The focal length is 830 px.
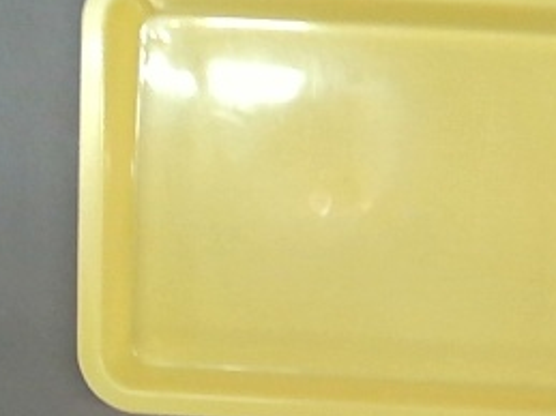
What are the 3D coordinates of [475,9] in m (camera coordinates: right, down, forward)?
(0.117, -0.117, 0.492)

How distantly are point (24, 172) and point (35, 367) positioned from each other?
0.12 meters

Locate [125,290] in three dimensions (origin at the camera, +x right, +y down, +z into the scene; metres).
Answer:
(-0.092, 0.052, 0.534)

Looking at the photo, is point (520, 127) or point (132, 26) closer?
point (520, 127)

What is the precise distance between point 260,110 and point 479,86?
135 millimetres

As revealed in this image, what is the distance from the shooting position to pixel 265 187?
526 millimetres

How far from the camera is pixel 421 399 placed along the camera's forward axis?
0.50m

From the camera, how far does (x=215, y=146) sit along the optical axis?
0.53m

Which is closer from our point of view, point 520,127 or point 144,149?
point 520,127

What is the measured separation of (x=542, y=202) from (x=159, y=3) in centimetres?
26.0

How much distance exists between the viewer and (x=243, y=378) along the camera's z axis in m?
0.53

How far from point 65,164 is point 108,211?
0.05 meters

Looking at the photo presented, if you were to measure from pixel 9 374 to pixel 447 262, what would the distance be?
287 millimetres

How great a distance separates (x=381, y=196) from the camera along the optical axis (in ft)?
1.69

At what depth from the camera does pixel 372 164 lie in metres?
0.52

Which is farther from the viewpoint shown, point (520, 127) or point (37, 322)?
point (37, 322)

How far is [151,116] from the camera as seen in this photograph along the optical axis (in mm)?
538

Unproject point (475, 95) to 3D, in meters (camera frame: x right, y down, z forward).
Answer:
(0.121, -0.069, 0.504)

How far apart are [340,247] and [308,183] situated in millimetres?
44

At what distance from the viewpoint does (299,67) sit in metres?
0.52

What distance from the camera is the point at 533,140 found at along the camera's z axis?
49.8cm
